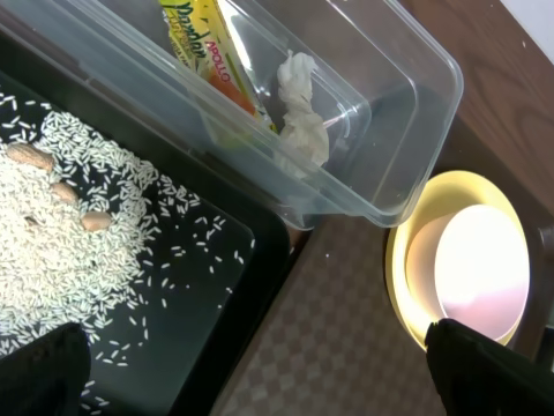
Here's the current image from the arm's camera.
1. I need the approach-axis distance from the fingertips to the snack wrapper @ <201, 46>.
236 millimetres
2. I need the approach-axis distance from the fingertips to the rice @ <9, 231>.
136 millimetres
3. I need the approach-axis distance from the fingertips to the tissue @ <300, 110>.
226 millimetres
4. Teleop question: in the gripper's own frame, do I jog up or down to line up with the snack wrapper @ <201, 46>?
up
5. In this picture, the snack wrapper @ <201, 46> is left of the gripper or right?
left
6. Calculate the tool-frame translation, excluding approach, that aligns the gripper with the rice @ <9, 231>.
156 millimetres to the left; 45 millimetres down
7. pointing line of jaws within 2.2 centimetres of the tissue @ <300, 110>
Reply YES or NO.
NO
